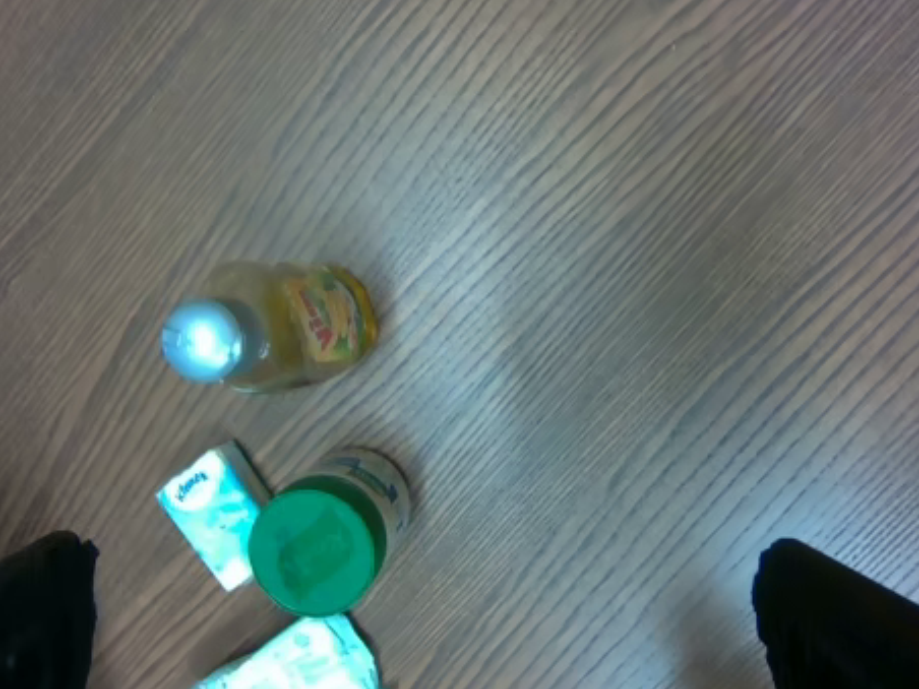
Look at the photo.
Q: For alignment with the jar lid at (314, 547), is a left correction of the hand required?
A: Yes.
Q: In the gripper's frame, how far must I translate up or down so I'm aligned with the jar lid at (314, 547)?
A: 16.2 centimeters down.
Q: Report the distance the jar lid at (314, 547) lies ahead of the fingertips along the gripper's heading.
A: About 17.8 centimeters.
